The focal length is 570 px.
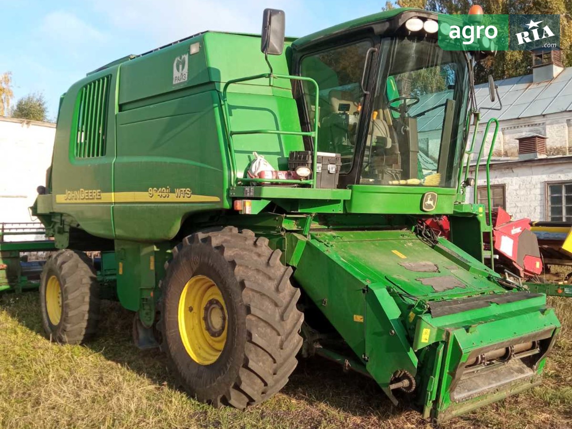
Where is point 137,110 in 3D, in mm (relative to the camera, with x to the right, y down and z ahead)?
(-1428, -1006, 5465)

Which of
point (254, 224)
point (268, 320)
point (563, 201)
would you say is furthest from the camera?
point (563, 201)

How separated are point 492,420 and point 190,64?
11.9 ft

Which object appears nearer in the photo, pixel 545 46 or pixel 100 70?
pixel 100 70

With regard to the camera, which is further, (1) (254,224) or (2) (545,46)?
(2) (545,46)

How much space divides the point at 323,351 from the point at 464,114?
2501 millimetres

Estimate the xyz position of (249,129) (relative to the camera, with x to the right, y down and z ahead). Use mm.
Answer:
(-303, -695, 4652)

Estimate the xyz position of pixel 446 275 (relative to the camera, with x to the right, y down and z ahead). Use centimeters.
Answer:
(129, 50, 457)

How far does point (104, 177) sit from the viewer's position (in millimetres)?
5727

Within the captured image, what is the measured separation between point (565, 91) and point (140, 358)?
1838cm

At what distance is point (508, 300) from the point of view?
4.24 meters

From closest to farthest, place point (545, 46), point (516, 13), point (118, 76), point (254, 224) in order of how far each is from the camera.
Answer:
point (254, 224)
point (118, 76)
point (545, 46)
point (516, 13)

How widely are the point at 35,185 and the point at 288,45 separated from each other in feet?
34.9

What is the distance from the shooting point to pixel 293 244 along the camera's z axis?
4418mm

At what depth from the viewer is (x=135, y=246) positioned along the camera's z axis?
5668mm

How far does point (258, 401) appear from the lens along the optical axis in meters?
3.94

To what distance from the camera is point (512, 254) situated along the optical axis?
21.3 ft

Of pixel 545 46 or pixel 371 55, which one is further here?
pixel 545 46

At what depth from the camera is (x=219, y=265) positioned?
416 cm

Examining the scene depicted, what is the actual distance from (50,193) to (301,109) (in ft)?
12.5

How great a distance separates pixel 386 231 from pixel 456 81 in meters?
1.45

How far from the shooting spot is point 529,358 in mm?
4270

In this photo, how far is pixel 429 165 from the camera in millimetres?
4934
